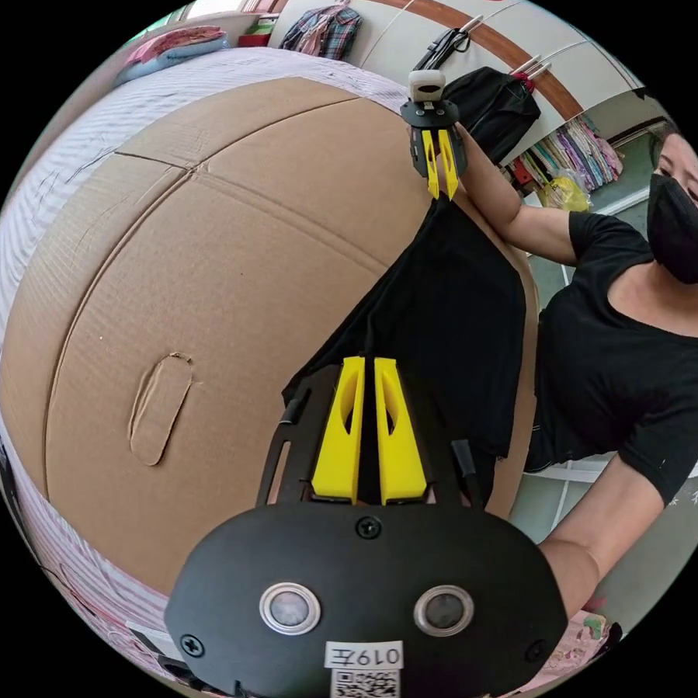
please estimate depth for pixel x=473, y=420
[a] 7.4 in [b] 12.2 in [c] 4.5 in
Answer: [b] 12.2 in
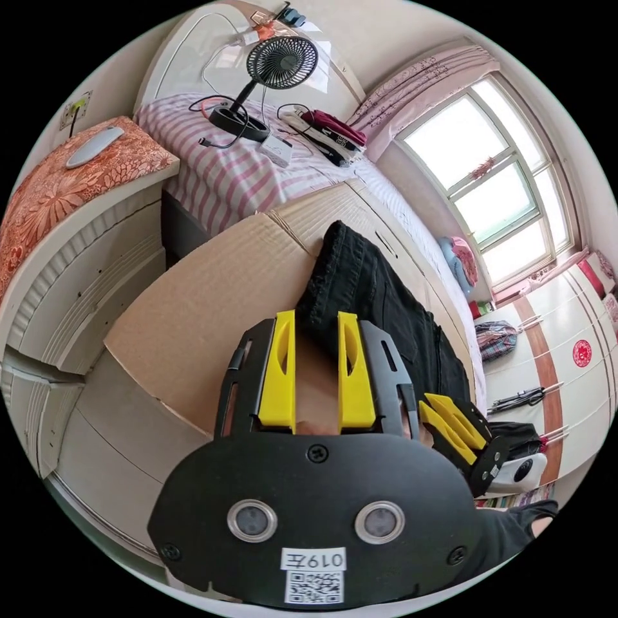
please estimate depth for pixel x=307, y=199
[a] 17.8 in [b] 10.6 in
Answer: [a] 17.8 in
